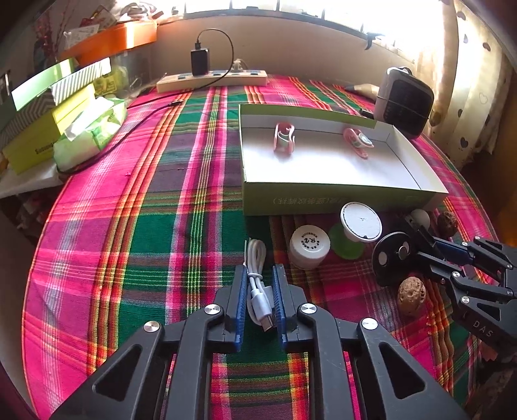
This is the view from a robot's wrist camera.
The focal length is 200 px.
> Is the small white cap at [309, 244] under 5 centimetres across?
yes
> From the viewpoint of the camera, is the white ball at [419, 215] to the right or left of the green-sided box at [323, 175]?
right
> In the image, is the small white cap at [309, 244] down or up with respect to the pink clip at [284, 139]?
down
